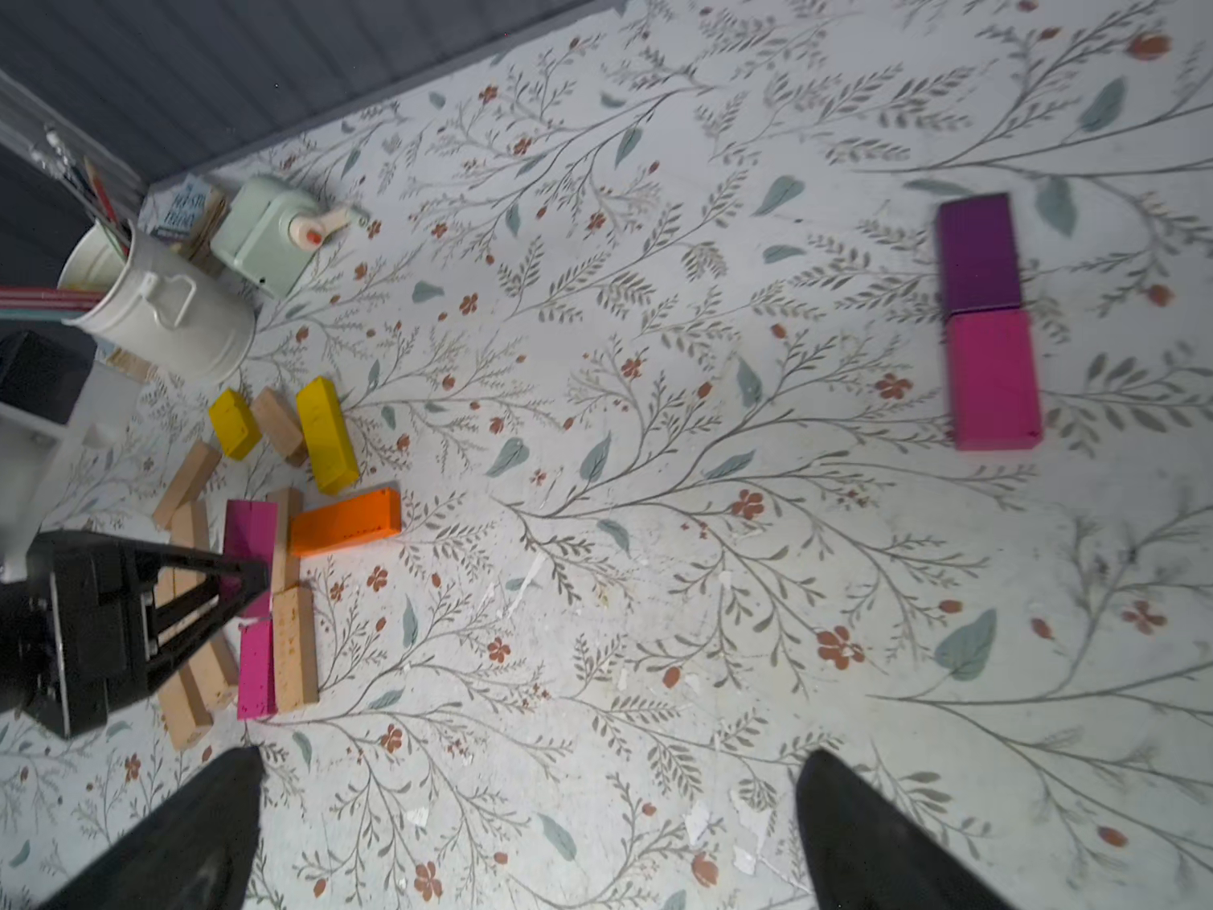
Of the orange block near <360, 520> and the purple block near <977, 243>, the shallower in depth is the purple block.
